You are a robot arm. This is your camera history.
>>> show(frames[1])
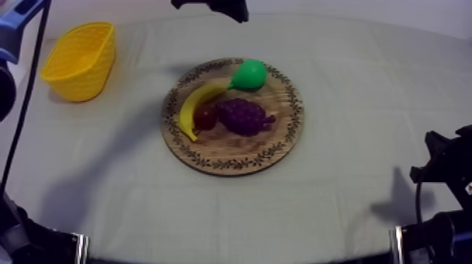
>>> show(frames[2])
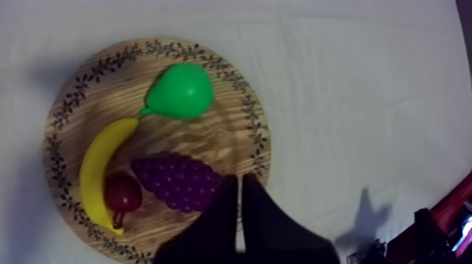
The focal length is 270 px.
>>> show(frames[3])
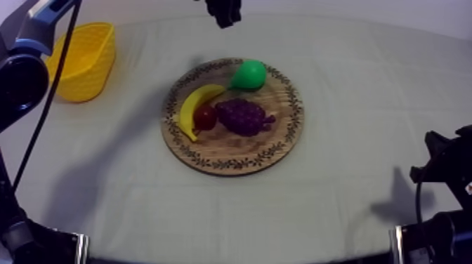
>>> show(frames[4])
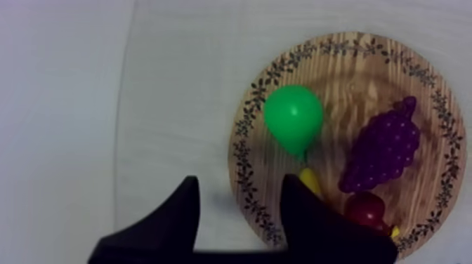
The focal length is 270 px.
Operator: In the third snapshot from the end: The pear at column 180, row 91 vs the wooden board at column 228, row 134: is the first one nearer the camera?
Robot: Yes.
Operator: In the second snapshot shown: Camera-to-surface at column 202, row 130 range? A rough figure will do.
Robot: Approx. 40 cm.
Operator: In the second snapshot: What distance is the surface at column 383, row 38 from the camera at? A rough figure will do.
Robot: Approx. 54 cm.
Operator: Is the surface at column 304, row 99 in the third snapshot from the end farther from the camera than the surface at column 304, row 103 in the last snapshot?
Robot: Yes.
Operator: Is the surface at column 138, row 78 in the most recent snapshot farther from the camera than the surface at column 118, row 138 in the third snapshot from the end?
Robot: Yes.
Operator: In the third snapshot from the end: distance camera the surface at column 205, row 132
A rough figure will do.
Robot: Approx. 40 cm.
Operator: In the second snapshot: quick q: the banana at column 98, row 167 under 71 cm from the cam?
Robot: Yes.
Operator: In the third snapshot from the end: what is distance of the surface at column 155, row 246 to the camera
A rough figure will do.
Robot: Approx. 37 cm.
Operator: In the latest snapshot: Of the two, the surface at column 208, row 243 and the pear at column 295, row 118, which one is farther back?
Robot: The surface at column 208, row 243.
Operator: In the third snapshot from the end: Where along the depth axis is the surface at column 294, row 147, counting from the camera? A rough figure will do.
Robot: Approx. 45 cm.
